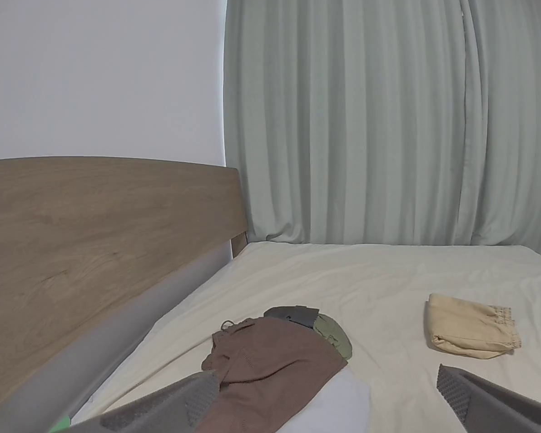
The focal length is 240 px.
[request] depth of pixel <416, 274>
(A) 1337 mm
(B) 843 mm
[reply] (B)
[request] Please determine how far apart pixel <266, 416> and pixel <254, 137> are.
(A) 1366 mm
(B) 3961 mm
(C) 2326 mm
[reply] (A)
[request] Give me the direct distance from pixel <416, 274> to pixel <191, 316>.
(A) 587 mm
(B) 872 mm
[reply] (B)
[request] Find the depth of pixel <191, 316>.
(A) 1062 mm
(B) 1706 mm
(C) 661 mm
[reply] (C)
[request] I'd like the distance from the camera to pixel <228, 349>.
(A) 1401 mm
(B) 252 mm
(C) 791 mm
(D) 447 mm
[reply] (D)
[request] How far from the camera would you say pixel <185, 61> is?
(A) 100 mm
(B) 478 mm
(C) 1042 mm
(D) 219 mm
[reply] (C)
